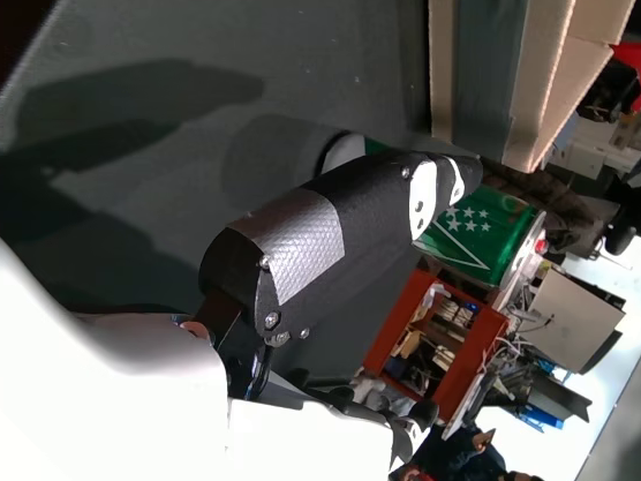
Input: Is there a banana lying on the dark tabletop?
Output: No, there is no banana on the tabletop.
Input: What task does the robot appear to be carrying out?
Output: Grasping a drink can
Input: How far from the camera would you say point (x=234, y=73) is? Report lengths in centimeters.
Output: 19.8 cm
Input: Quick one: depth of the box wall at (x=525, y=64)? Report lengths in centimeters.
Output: 28.8 cm
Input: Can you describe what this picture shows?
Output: A black and white robotic hand reaches around a green can on a dark surface beside a cardboard box, with a cluttered room containing a reddish shelf unit and people in the background.
